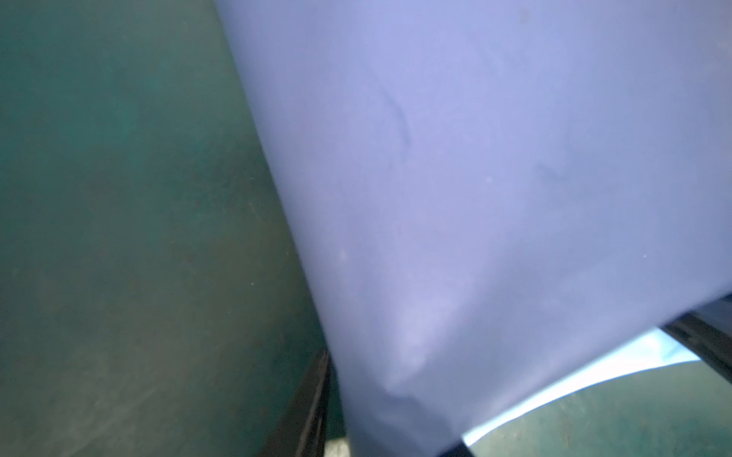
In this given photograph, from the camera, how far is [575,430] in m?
0.13

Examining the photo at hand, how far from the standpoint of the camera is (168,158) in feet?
0.37

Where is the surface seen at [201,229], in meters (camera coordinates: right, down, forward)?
(-0.070, 0.003, 0.111)

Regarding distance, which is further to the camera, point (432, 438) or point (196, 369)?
point (196, 369)

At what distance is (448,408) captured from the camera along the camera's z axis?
9.7 cm

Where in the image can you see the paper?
[475, 178]

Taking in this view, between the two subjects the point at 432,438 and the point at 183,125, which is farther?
the point at 183,125

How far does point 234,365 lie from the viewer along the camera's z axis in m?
0.11

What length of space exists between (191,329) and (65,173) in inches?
3.11

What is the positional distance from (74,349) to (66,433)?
2.8 cm

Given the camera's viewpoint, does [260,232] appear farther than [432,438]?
Yes

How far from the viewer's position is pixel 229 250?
0.367 feet

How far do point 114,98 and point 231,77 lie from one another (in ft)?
0.16

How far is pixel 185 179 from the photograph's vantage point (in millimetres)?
112

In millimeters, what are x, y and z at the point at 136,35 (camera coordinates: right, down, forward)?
(-102, -78, 115)

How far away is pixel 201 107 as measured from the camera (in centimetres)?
11.7

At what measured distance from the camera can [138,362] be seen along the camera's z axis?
0.10 metres

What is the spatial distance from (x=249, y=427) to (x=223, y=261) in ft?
0.21
